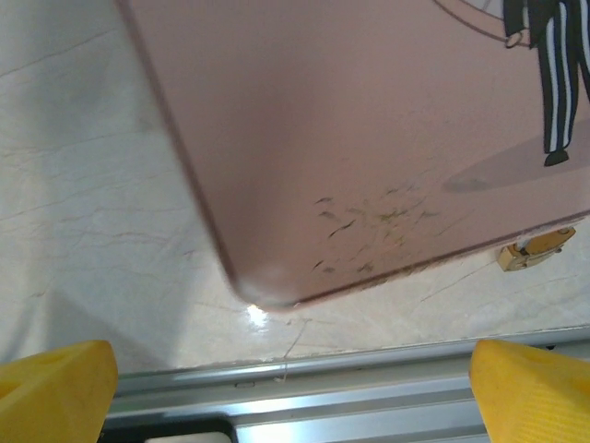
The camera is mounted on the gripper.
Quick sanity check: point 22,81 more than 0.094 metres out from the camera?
Yes.

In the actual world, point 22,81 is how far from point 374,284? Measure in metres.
0.177 metres.

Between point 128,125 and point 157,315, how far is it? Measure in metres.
0.102 metres.

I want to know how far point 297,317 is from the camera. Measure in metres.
0.203 metres.

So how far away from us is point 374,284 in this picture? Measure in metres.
0.104 metres.

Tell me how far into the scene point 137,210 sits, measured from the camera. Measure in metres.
0.182 metres.

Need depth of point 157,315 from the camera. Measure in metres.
0.199 metres.

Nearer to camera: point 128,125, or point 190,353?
Point 128,125.

